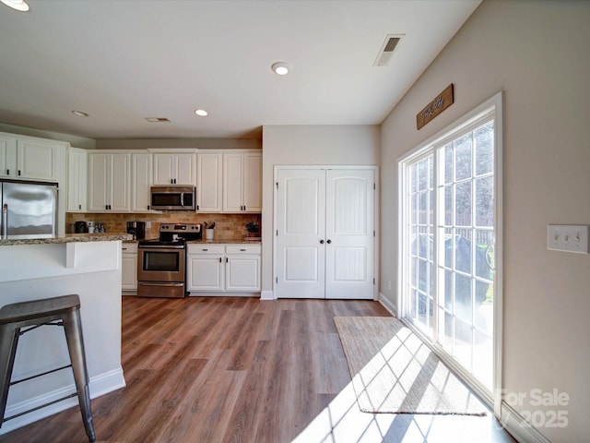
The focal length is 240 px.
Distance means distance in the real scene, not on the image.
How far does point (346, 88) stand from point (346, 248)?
2.11 metres

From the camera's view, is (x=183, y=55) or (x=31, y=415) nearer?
(x=31, y=415)

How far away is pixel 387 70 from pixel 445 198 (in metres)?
1.31

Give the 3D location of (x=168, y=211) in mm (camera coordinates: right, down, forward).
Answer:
(-2267, -173, 4246)

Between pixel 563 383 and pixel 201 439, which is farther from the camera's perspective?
pixel 201 439

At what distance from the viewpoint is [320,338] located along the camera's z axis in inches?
94.7

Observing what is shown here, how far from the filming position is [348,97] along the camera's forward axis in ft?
9.04

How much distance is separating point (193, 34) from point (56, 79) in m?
1.76

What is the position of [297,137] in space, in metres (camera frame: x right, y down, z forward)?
(0.03, -1.26, 3.58)

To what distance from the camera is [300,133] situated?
358cm

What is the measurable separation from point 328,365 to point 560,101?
2.14m

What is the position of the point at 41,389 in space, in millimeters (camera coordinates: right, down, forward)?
(-1514, 1006, 1420)

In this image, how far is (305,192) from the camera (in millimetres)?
3586

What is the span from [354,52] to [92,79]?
2.59m

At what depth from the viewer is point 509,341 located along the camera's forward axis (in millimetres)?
1341

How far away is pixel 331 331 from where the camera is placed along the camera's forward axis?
8.36 ft

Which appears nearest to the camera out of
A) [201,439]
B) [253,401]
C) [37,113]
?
[201,439]

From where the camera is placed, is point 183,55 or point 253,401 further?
point 183,55

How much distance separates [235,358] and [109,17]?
2748 mm

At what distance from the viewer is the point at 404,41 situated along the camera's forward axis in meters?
1.86

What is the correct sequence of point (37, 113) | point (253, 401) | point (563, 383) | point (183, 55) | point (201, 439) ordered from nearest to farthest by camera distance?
point (563, 383) < point (201, 439) < point (253, 401) < point (183, 55) < point (37, 113)

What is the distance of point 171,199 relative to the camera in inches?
155

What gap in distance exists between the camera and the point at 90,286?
5.15ft
